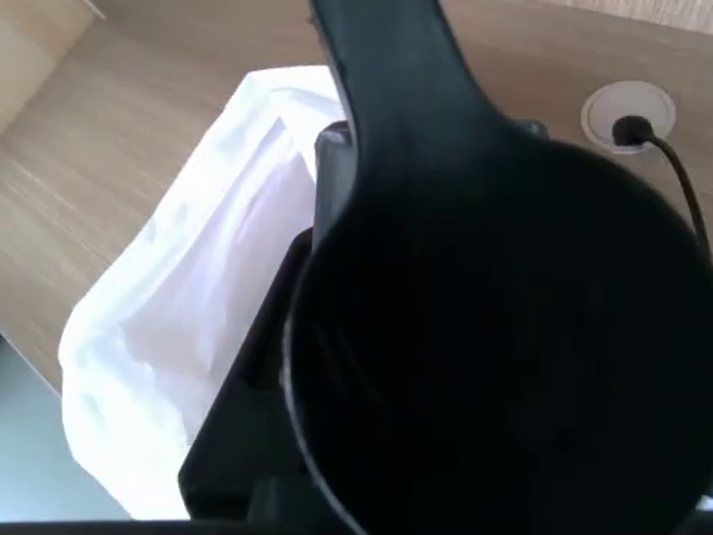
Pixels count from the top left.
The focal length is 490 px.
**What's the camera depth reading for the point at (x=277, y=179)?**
Approximately 34.4 cm

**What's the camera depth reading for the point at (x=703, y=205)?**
Approximately 29.8 cm

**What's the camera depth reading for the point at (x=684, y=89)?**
Approximately 33.2 cm

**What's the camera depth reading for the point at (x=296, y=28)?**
Approximately 47.5 cm

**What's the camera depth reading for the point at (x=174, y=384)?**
Approximately 33.0 cm

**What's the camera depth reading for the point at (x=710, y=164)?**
Approximately 30.6 cm

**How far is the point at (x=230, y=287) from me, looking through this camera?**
Approximately 34.9 cm

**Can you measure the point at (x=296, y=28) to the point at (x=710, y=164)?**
Approximately 37.4 cm

